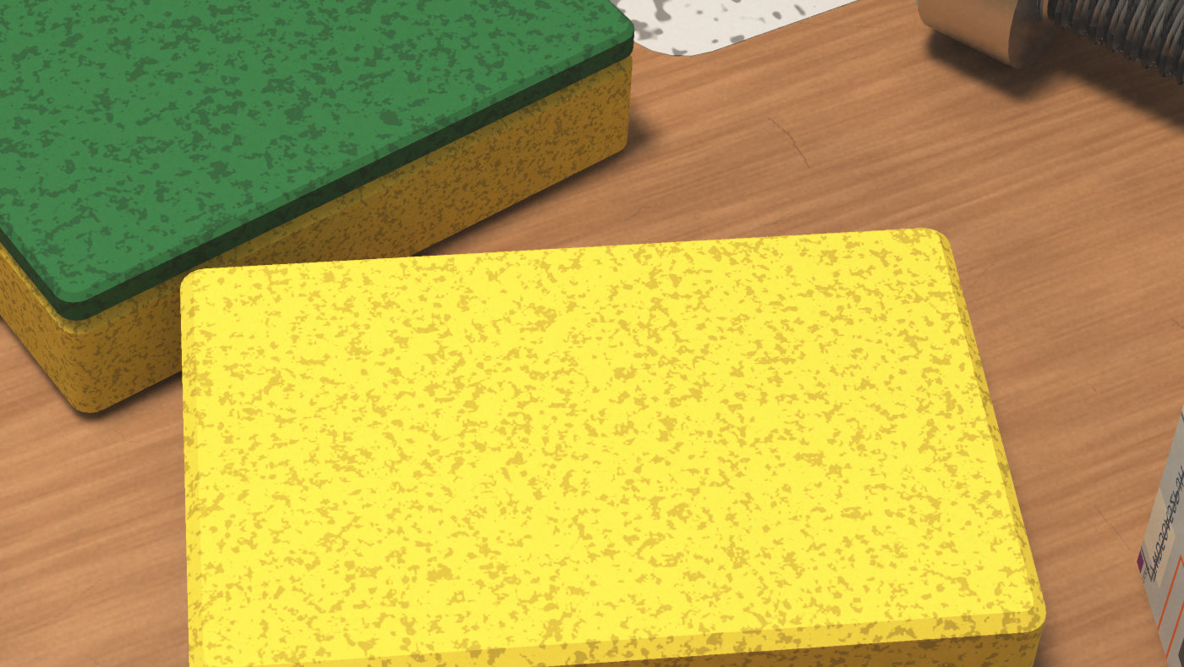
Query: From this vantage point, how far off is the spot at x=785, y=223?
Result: 0.472 m
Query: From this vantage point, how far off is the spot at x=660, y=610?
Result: 0.382 m
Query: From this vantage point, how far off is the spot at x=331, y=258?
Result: 0.449 m
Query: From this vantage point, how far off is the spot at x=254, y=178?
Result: 0.435 m
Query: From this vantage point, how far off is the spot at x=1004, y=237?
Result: 0.472 m
